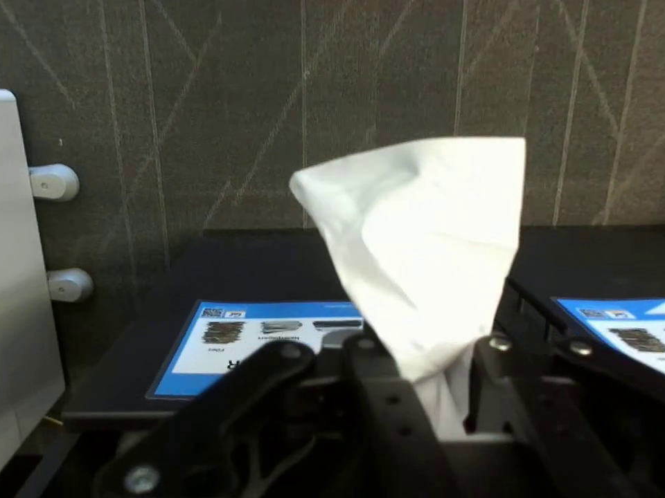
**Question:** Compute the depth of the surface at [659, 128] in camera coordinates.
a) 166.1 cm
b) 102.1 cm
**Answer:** b

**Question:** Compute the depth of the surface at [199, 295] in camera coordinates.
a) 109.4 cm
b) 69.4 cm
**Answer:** b

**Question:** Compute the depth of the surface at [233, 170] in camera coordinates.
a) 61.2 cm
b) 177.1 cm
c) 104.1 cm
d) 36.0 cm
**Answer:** c

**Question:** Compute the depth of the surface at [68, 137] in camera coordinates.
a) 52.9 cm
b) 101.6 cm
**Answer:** b

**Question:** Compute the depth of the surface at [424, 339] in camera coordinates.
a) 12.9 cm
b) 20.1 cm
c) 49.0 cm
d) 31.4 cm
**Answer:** a

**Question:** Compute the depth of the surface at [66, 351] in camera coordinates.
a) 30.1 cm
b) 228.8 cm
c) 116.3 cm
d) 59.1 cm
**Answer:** c

